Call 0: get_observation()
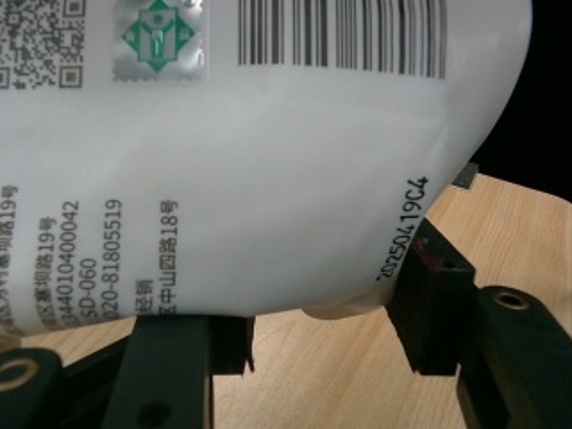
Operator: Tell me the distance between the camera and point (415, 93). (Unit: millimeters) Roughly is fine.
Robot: roughly 62 millimeters
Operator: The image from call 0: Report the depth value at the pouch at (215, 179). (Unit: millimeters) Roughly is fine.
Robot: roughly 60 millimeters
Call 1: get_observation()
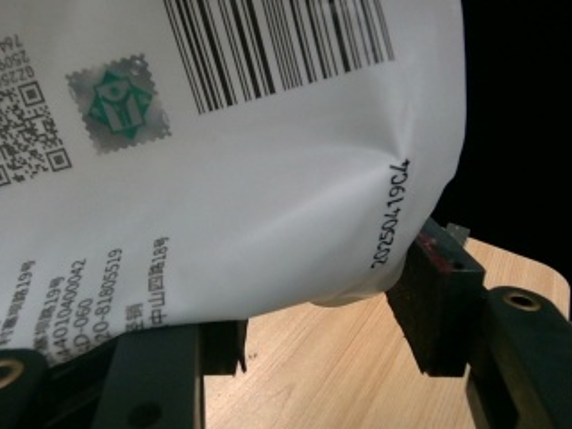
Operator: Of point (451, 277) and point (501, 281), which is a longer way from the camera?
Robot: point (501, 281)
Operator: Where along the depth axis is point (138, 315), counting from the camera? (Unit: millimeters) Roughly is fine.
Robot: roughly 62 millimeters
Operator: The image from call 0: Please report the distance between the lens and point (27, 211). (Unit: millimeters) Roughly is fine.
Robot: roughly 59 millimeters
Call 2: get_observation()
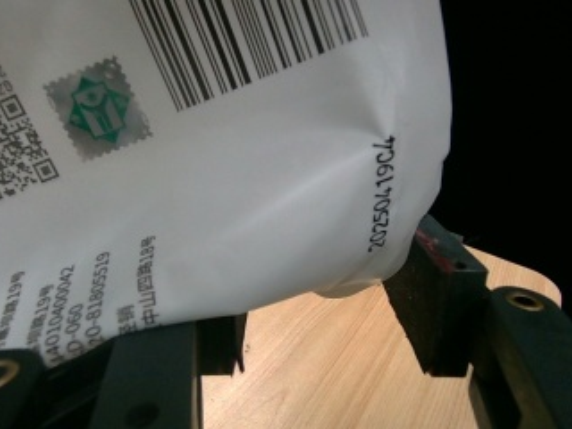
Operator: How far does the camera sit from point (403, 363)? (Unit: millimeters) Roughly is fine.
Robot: roughly 244 millimeters
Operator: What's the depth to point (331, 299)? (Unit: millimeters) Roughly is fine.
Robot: roughly 287 millimeters
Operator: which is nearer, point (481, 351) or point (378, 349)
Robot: point (481, 351)
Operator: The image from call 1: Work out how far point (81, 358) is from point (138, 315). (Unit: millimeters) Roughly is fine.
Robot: roughly 11 millimeters
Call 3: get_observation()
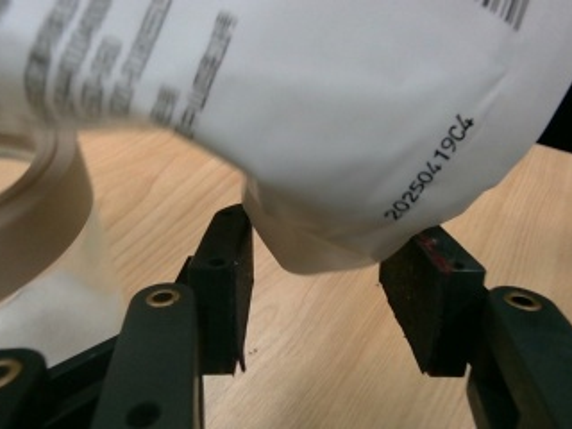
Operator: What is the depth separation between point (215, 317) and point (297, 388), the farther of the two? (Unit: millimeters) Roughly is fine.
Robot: roughly 73 millimeters
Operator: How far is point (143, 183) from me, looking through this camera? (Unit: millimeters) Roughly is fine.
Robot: roughly 247 millimeters
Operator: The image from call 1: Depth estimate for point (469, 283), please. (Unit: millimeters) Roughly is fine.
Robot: roughly 71 millimeters
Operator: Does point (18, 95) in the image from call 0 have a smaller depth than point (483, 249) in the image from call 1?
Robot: yes
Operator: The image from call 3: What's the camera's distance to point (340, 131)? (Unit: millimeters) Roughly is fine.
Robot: roughly 59 millimeters
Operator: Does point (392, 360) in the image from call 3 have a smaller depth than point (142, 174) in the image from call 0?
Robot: no
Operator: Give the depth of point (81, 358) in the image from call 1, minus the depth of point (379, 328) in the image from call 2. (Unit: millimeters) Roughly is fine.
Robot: -207 millimeters
